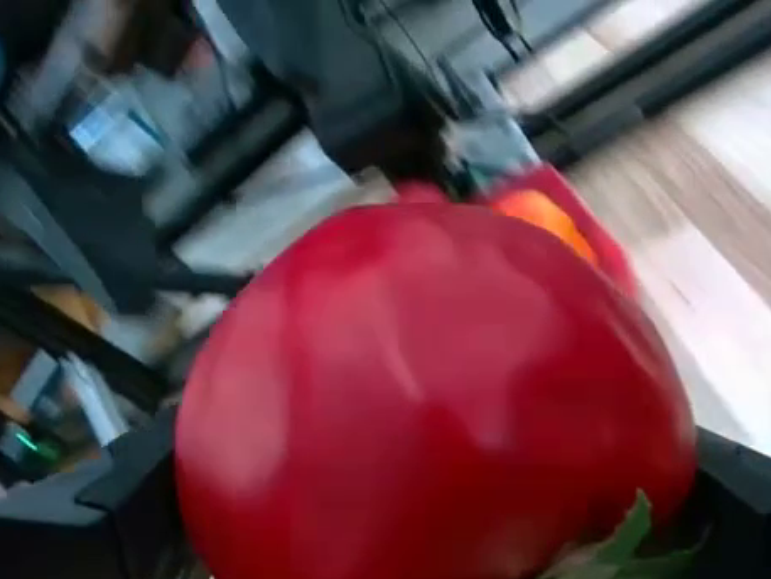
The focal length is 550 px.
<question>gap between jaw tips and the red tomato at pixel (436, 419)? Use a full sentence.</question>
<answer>The gap from the gripper tips to the red tomato at pixel (436, 419) is around 5.2 centimeters.</answer>
